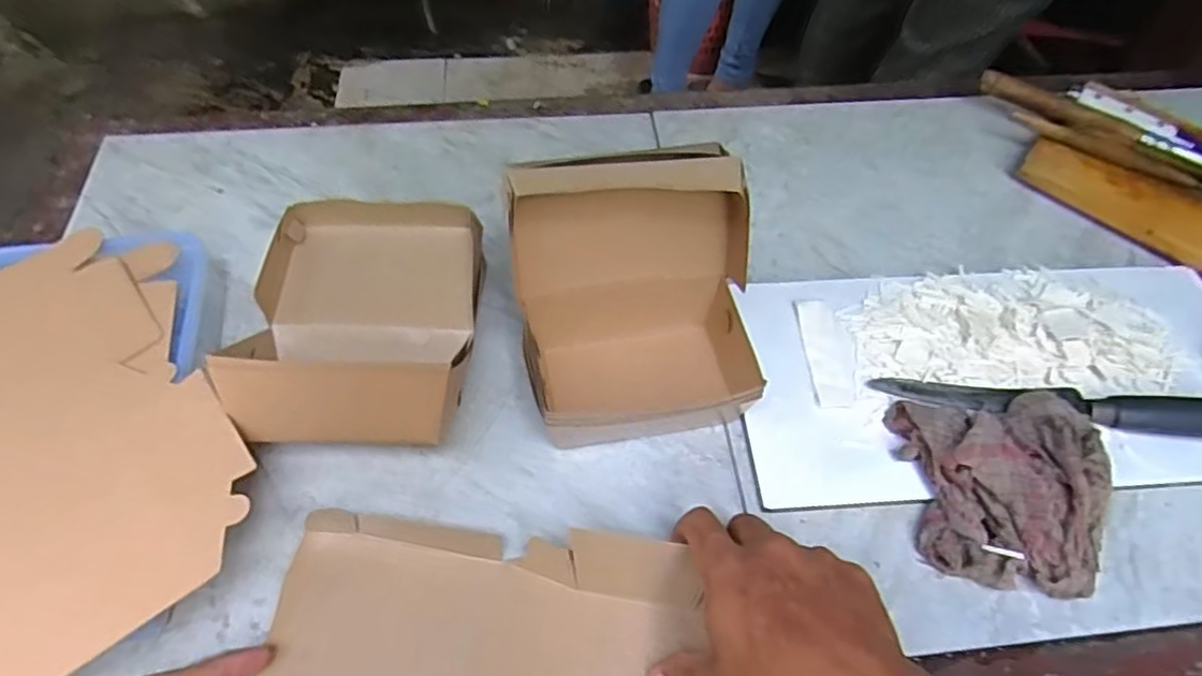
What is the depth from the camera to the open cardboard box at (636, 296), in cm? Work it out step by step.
Edge pixels: (622, 153), (655, 435)
Physical size across the view ≈ 18.3 cm
Apparent size = √((655 - 622)² + (435 - 153)²) = 284 px
Focal length ≈ 700 px
Depth = focal length · physical size / apparent size = 700 · 18.3 / 284 = 45.1 cm
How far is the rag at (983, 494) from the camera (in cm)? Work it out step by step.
Edge pixels: (896, 456), (1109, 456)
Physical size across the view ≈ 13.5 cm
Apparent size = 1109 - 896 = 213 px
Depth = focal length · physical size / apparent size = 700 · 13.5 / 213 = 44.4 cm
